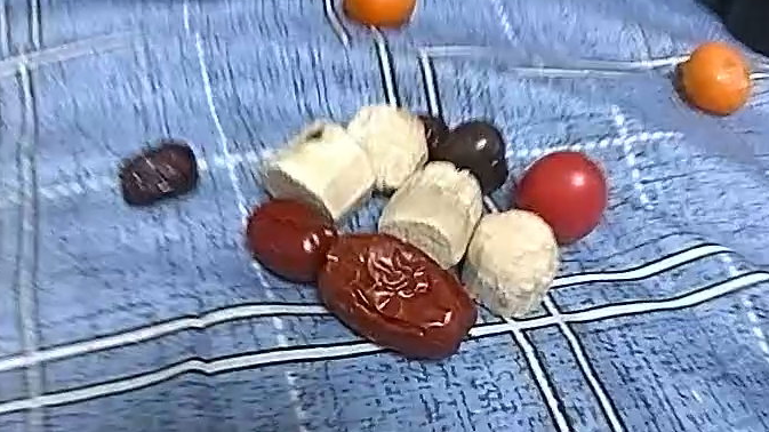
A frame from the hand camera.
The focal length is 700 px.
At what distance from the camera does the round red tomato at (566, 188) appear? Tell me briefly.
Somewhere near 0.217 m.
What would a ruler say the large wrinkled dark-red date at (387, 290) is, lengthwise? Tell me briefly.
close to 0.043 m
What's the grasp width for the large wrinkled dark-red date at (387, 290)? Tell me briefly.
Something like 0.026 m.
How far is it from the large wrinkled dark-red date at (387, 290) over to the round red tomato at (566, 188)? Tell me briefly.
They're about 0.073 m apart.
